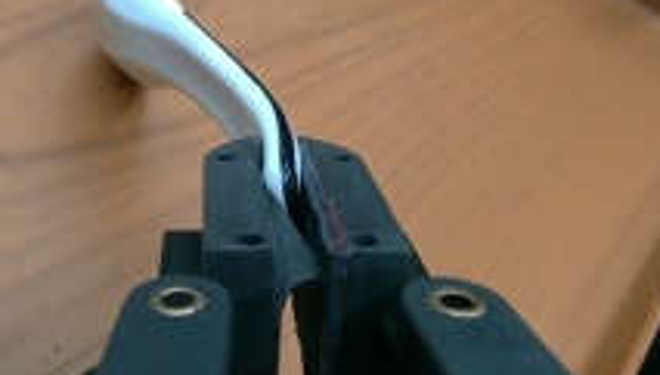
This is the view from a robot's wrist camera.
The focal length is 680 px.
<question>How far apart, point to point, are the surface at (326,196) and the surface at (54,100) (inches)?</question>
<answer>approx. 4.2 in</answer>
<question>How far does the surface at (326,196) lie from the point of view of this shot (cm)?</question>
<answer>approx. 9.4 cm</answer>
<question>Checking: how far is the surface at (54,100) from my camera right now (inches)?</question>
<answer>approx. 6.6 in</answer>
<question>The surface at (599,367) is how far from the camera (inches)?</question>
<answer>approx. 7.5 in</answer>
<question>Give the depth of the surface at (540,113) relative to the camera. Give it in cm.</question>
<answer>approx. 26.3 cm</answer>
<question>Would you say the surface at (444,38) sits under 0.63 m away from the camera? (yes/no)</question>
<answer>yes</answer>
